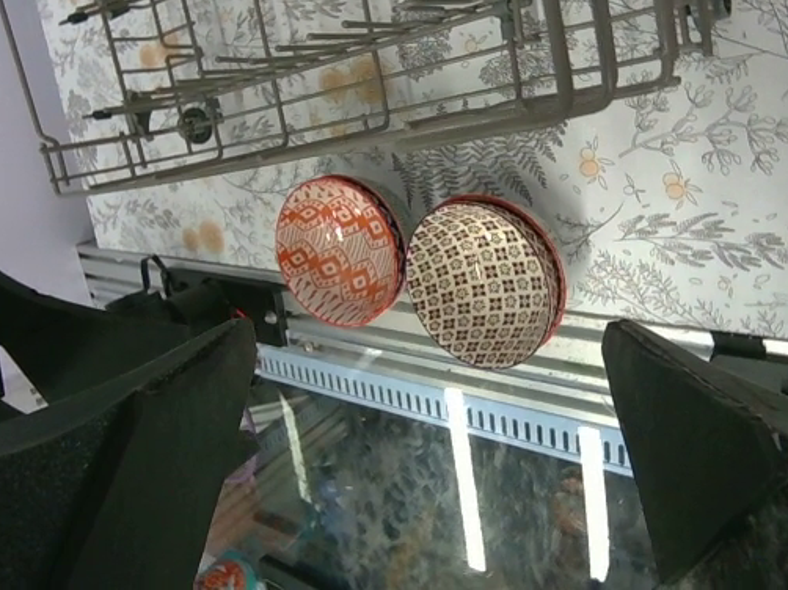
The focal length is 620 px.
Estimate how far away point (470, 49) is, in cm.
44.8
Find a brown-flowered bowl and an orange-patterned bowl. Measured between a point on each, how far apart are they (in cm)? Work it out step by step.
Brown-flowered bowl: at (482, 295), depth ≈ 40.7 cm
Orange-patterned bowl: at (339, 245), depth ≈ 52.5 cm
Offset across the image ≈ 11.5 cm
Depth offset = 52.5 − 40.7 = 11.8 cm
Total distance = √(offset across the image² + depth offset²) = √(11.5² + 11.8²) = 16.5 cm
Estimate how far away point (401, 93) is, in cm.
49.3
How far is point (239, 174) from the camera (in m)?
0.627
